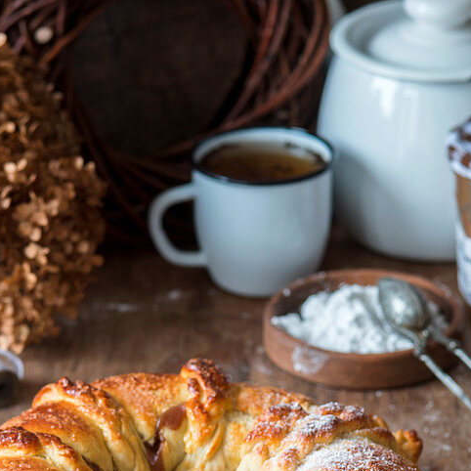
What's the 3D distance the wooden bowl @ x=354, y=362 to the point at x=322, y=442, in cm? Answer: 17 cm
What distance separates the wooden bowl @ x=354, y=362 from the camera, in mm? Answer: 1054 mm
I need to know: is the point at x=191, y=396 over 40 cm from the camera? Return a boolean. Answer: true
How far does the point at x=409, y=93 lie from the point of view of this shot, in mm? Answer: 1155 mm
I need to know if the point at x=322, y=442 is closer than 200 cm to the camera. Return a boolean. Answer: true
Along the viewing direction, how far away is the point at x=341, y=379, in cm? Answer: 106 cm
